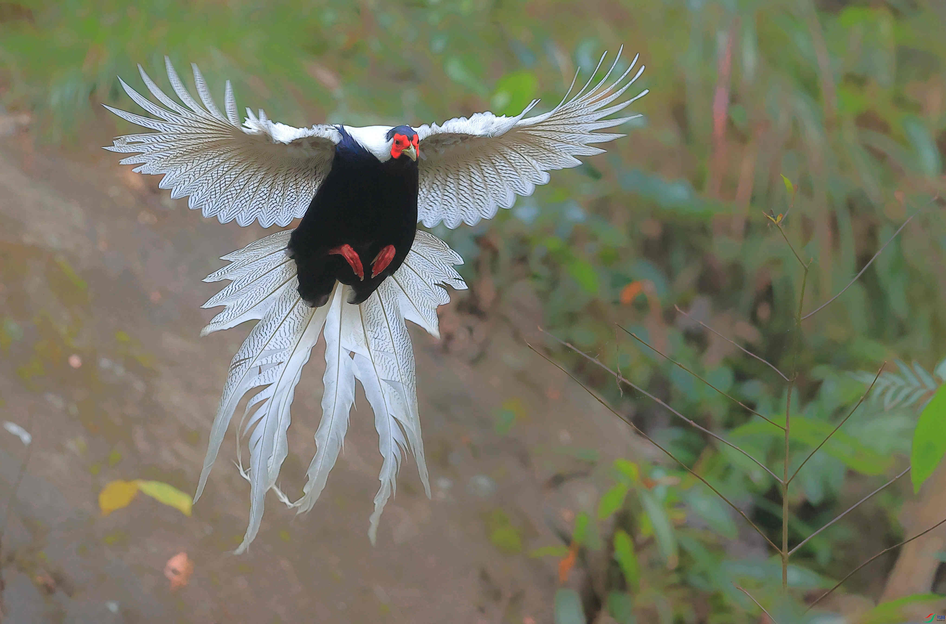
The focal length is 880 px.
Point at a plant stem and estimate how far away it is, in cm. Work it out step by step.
Location: (787, 424)
Edges: (781, 228), (784, 589)
Span in the image = √((784 - 781)² + (589 - 228)²) = 361 px
Physical span ≈ 48.7 cm
Depth = focal length · physical span / span in the image = 880 · 48.7 / 361 = 118.7 cm
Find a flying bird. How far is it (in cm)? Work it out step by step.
Location: (343, 248)
Edges: (196, 498), (620, 55)
Span in the image = √((620 - 196)² + (498 - 55)²) = 613 px
Physical span ≈ 92.8 cm
Depth = focal length · physical span / span in the image = 880 · 92.8 / 613 = 133.2 cm
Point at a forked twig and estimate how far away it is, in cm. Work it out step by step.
Location: (653, 441)
Edges: (526, 343), (778, 547)
Span in the image = √((778 - 526)² + (547 - 343)²) = 324 px
Physical span ≈ 46.2 cm
Depth = focal length · physical span / span in the image = 880 · 46.2 / 324 = 125.5 cm
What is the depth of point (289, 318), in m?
1.387
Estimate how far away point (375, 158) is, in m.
1.217
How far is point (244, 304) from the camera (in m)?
1.358
